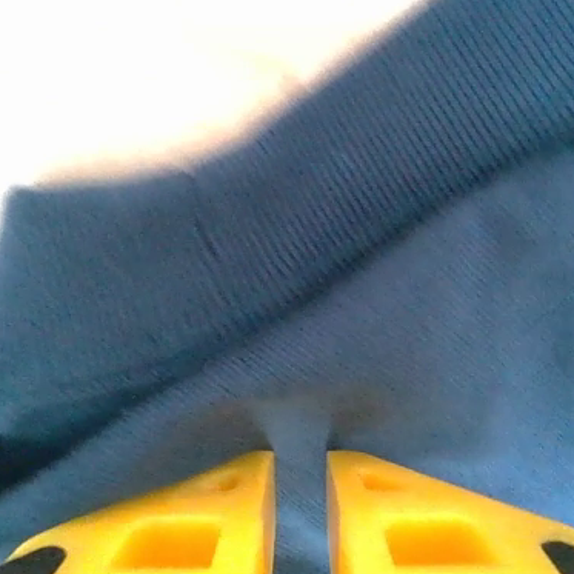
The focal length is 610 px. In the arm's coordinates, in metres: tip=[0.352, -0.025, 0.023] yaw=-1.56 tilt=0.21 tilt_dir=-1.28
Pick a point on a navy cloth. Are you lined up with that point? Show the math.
Navy cloth: at (459, 283)
Spot straight below the gripper: (301, 482)
Error right in the picture: about 0.021 m
Error up in the picture: about 0.033 m
Picture right, in the arm's axes = (cos(yaw), sin(yaw)) = (cos(-1.56), sin(-1.56)) = (0.011, -1.000)
Picture up, in the arm's axes = (-sin(yaw), cos(yaw)) = (1.000, 0.011)
Move = error right * picture right + error up * picture up = 0.021 * (0.011, -1.000) + 0.033 * (1.000, 0.011) = (0.033, -0.021) m
Goal = tip + move = (0.352, -0.025) + (0.033, -0.021) = (0.385, -0.046) m
Length of the move = sqrt(0.033^2 + (-0.021)^2) = 0.039 m
Lined up (within 0.02 m)? 0.039 >= 0.02, so no
